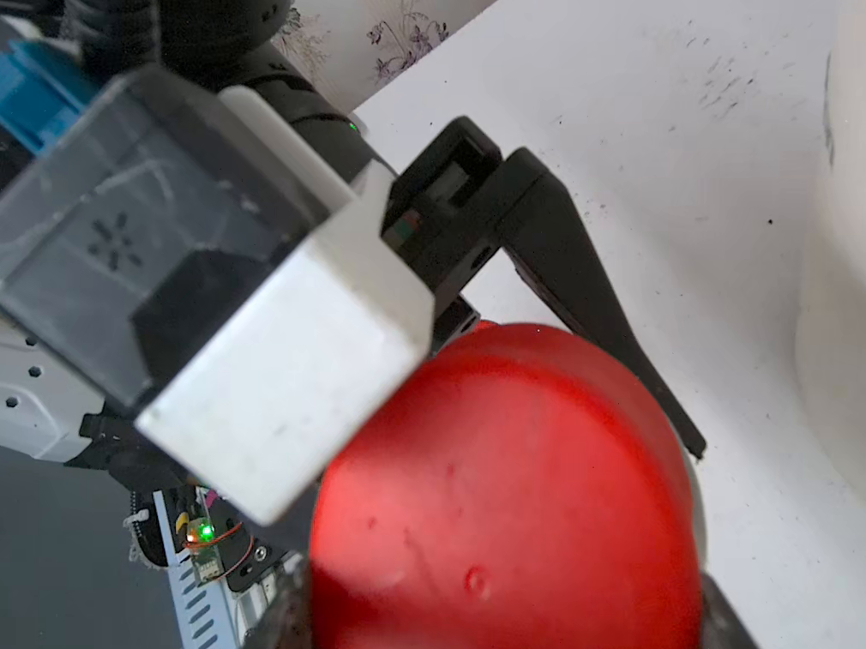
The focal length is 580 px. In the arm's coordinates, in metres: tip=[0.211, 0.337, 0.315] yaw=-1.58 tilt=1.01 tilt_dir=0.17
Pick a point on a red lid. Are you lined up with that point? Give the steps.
Red lid: pixel (502, 532)
Spot straight below the gripper: (514, 607)
Error right in the picture: about 0.006 m, ignoring height (the point only appears left of the landing spot because of the viewpoint)
Error up in the picture: about 0.007 m
Picture right, in the arm's axes = (cos(yaw), sin(yaw)) = (cos(-1.58), sin(-1.58)) = (-0.009, -1.000)
Picture up, in the arm's axes = (-sin(yaw), cos(yaw)) = (1.000, -0.009)
Move = error right * picture right + error up * picture up = 0.006 * (-0.009, -1.000) + 0.007 * (1.000, -0.009) = (0.007, -0.006) m
New position = tip + move = (0.211, 0.337) + (0.007, -0.006) = (0.218, 0.331) m
Distance to move = sqrt(0.007^2 + (-0.006)^2) = 0.009 m
Lined up (within 0.02 m)? 0.009 < 0.02, so yes
